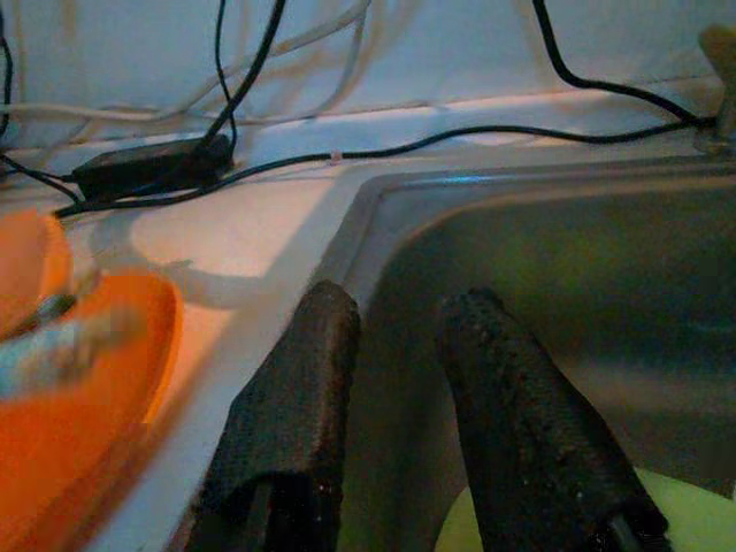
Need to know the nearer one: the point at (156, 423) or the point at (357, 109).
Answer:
point at (156, 423)
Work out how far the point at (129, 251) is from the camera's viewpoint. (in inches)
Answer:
12.8
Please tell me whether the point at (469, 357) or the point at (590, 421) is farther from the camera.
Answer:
point at (469, 357)
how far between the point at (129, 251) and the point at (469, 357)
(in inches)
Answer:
12.1
